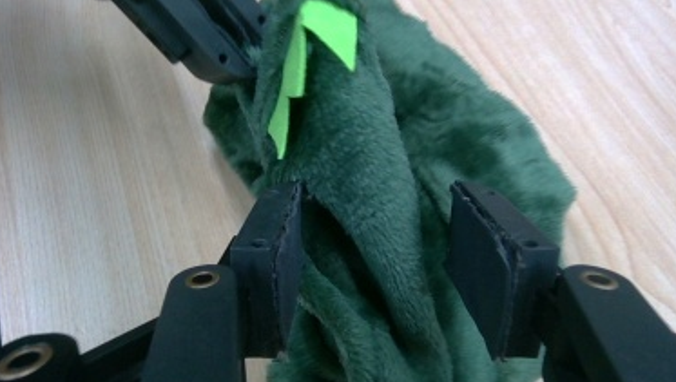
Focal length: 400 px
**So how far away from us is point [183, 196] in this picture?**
Point [183, 196] sits about 17.7 cm away.

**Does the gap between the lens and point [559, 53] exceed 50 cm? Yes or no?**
No.

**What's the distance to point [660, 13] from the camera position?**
That's 26.0 cm.

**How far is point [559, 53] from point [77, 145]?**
I get 26.9 cm.

